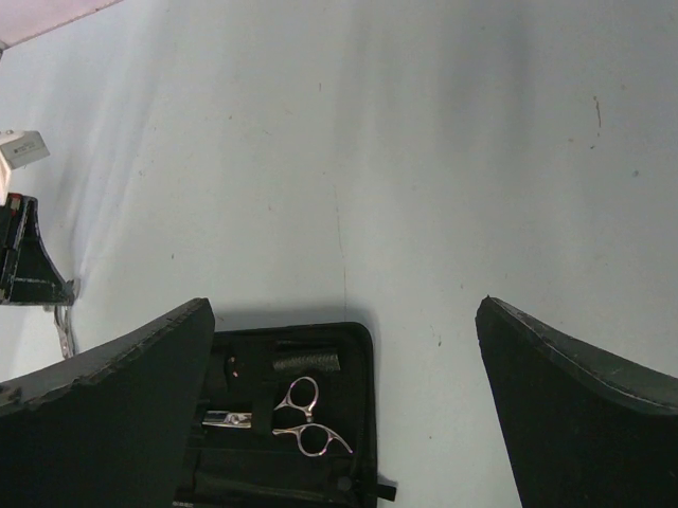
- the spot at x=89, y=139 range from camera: 58.4 centimetres.
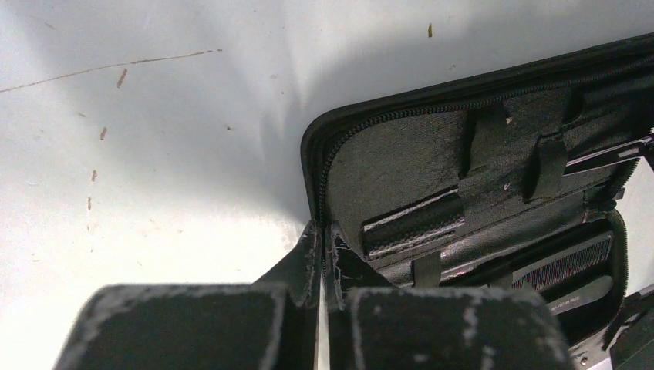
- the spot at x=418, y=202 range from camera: 16.5 centimetres.
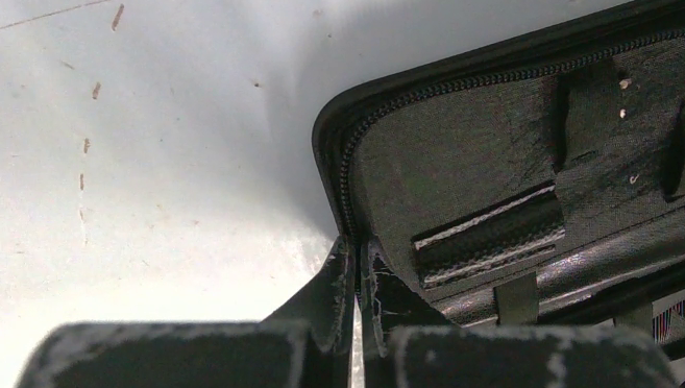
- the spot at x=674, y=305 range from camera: 17.6 centimetres.
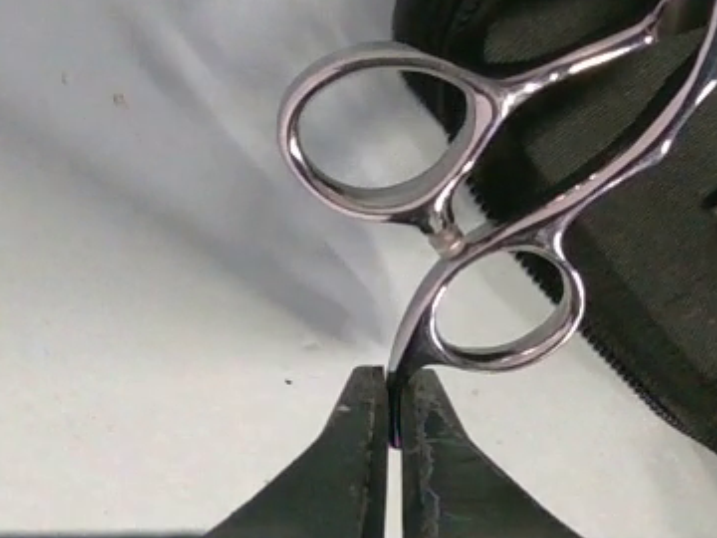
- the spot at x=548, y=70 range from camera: 12.1 centimetres.
